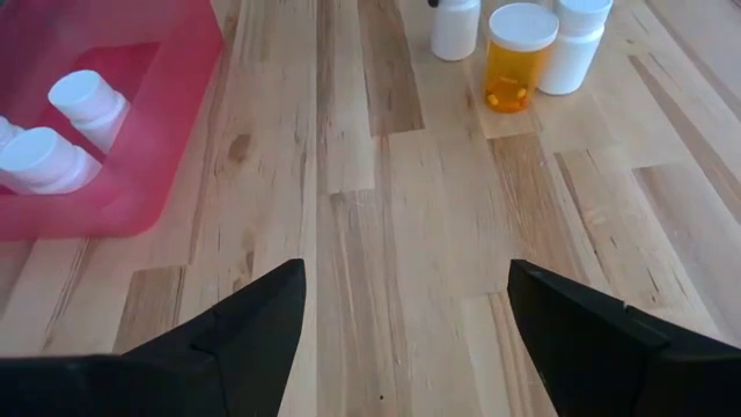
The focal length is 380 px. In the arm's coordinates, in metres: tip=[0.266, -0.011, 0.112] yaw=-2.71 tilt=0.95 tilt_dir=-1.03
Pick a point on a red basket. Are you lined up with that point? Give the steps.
Red basket: pixel (147, 41)
Going straight down, the gripper lands at: (426, 361)
Error right in the picture ~ -0.273 m
Error up in the picture ~ 0.328 m
Picture right, in the arm's axes = (cos(yaw), sin(yaw)) = (cos(-2.71), sin(-2.71)) = (-0.908, -0.418)
Picture up, in the arm's axes = (-sin(yaw), cos(yaw)) = (0.418, -0.908)
Move = error right * picture right + error up * picture up = -0.273 * (-0.908, -0.418) + 0.328 * (0.418, -0.908) = (0.385, -0.184) m
New position = tip + move = (0.266, -0.011) + (0.385, -0.184) = (0.651, -0.195) m
Distance to move = sqrt(0.385**2 + (-0.184)**2) = 0.427 m
Lined up (within 0.02 m)? 0.427 >= 0.02, so no
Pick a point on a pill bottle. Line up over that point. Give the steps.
Pill bottle: pixel (523, 23)
Going straight down, the gripper lands at: (426, 361)
Error right in the picture ~ 0.082 m
Error up in the picture ~ 0.198 m
Picture right, in the arm's axes = (cos(yaw), sin(yaw)) = (cos(-2.71), sin(-2.71)) = (-0.908, -0.418)
Picture up, in the arm's axes = (-sin(yaw), cos(yaw)) = (0.418, -0.908)
Move = error right * picture right + error up * picture up = 0.082 * (-0.908, -0.418) + 0.198 * (0.418, -0.908) = (0.008, -0.214) m
New position = tip + move = (0.266, -0.011) + (0.008, -0.214) = (0.274, -0.225) m
Distance to move = sqrt(0.008**2 + (-0.214)**2) = 0.214 m
Lined up before moving (within 0.02 m)? 0.214 >= 0.02, so no
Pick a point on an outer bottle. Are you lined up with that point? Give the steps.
Outer bottle: pixel (446, 42)
Going straight down, the gripper lands at: (426, 361)
Error right in the picture ~ 0.037 m
Error up in the picture ~ 0.252 m
Picture right, in the arm's axes = (cos(yaw), sin(yaw)) = (cos(-2.71), sin(-2.71)) = (-0.908, -0.418)
Picture up, in the arm's axes = (-sin(yaw), cos(yaw)) = (0.418, -0.908)
Move = error right * picture right + error up * picture up = 0.037 * (-0.908, -0.418) + 0.252 * (0.418, -0.908) = (0.072, -0.244) m
New position = tip + move = (0.266, -0.011) + (0.072, -0.244) = (0.338, -0.255) m
Distance to move = sqrt(0.072**2 + (-0.244)**2) = 0.254 m
Lined up (within 0.02 m)? 0.254 >= 0.02, so no
